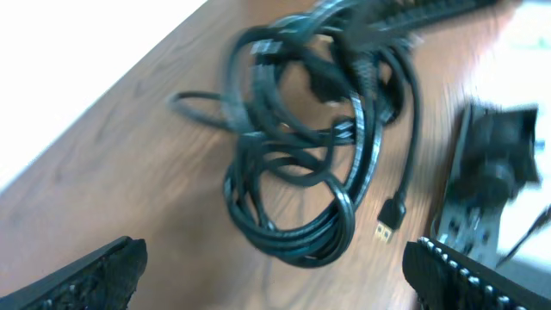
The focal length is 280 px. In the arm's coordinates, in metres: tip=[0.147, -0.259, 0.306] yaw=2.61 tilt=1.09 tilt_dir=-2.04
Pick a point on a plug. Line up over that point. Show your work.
Plug: pixel (391, 216)
Where the gripper would land: below the image
Error right in the image ≈ 0.071 m
Error up in the image ≈ 0.052 m
Image right, in the arm's axes = (cos(yaw), sin(yaw)) = (cos(2.61), sin(2.61)) = (-0.862, 0.507)
Image up, in the arm's axes = (-sin(yaw), cos(yaw)) = (-0.507, -0.862)
Move = error right × image right + error up × image up = 0.071 × (-0.862, 0.507) + 0.052 × (-0.507, -0.862) = (-0.088, -0.009) m
Goal = tip + move = (0.147, -0.259) + (-0.088, -0.009) = (0.059, -0.268) m
Length of the move = √((-0.088)² + (-0.009)²) = 0.088 m
Lined up before moving (within 0.02 m)? 0.088 ≥ 0.02, so no
